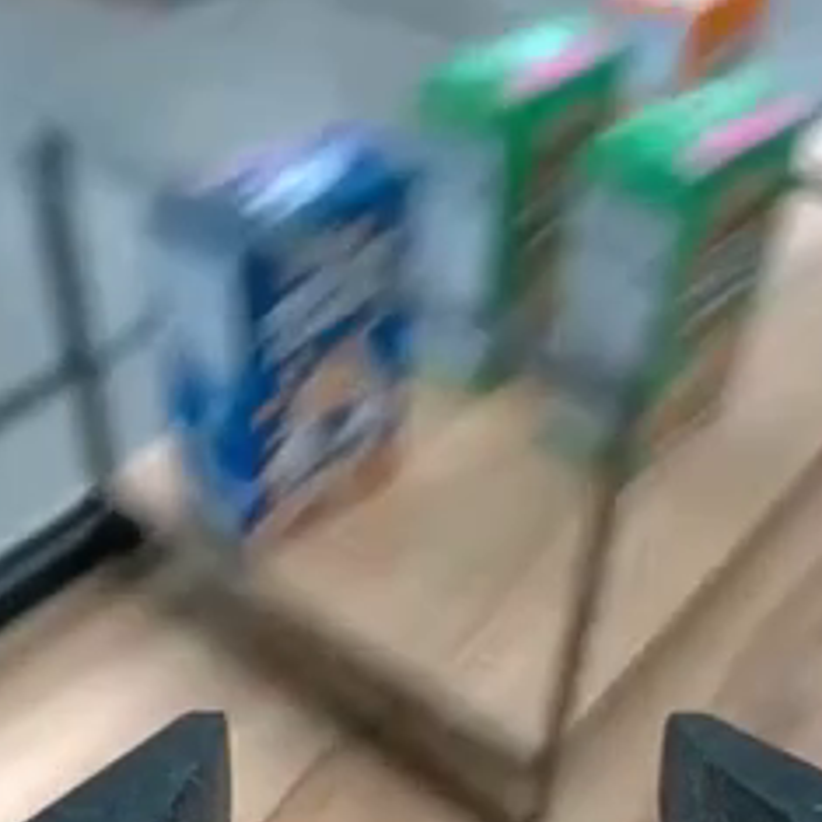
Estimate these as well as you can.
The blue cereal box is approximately 82 mm in width.
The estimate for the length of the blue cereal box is 120 mm.
